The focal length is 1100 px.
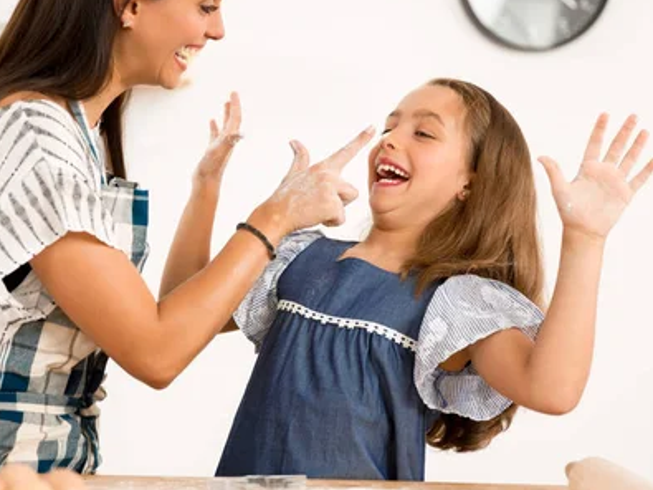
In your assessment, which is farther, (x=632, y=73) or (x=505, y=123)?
(x=632, y=73)

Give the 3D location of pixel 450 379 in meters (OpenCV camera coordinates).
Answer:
(0.17, 0.18, 1.51)

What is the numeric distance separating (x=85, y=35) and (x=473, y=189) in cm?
67

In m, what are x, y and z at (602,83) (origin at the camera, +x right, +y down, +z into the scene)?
(0.77, -0.45, 3.11)

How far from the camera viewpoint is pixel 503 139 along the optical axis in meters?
1.76

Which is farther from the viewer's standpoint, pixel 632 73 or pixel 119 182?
pixel 632 73

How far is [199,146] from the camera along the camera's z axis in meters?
2.98

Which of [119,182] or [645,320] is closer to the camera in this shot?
[119,182]

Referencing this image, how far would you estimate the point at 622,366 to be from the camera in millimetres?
3103

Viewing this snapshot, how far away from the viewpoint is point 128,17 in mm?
1395

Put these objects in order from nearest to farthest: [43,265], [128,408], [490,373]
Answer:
1. [43,265]
2. [490,373]
3. [128,408]

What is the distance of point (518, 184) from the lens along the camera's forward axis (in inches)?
68.3

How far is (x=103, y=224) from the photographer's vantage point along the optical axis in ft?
3.91

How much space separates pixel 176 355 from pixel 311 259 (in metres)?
0.51

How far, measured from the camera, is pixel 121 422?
9.65ft

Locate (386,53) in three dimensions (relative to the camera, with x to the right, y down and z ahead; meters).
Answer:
(0.16, -0.53, 3.05)

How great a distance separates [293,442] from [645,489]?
1.91 ft

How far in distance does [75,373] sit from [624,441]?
212 cm

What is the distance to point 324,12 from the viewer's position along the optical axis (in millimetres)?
3027

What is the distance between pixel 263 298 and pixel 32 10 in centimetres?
57

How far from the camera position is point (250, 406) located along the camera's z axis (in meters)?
1.57

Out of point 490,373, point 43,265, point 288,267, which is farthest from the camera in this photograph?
point 288,267

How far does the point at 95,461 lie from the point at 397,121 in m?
0.73
